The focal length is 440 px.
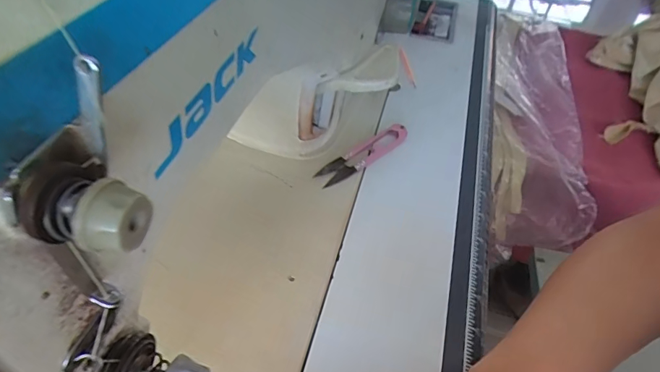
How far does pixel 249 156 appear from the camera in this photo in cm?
38.5

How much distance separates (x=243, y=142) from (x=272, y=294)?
0.15 m

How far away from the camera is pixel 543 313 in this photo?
27.2 centimetres

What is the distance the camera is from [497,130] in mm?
687

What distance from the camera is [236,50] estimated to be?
0.554 feet

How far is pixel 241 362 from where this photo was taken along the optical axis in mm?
264

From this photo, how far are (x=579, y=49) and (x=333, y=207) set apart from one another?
746 mm

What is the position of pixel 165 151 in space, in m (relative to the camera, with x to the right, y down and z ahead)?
(-0.052, -0.011, 0.139)

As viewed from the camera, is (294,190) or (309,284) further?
(294,190)

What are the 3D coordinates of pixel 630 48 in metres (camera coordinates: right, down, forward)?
(0.560, -0.257, 0.820)

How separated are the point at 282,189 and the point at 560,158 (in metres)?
0.51

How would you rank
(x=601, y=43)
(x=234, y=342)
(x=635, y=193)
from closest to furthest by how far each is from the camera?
(x=234, y=342) < (x=635, y=193) < (x=601, y=43)

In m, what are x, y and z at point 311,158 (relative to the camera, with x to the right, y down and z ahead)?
(-0.016, -0.024, 0.384)

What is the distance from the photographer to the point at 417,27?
53.2 centimetres

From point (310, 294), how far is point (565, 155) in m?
0.55

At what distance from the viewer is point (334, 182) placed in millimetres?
371

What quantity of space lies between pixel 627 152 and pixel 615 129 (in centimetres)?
4.4

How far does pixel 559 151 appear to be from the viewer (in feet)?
2.25

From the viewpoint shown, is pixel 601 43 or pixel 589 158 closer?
pixel 589 158

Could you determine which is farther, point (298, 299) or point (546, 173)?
point (546, 173)

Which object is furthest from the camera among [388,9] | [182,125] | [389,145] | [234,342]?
[389,145]

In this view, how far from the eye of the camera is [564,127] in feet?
2.36

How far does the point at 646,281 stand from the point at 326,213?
0.22m
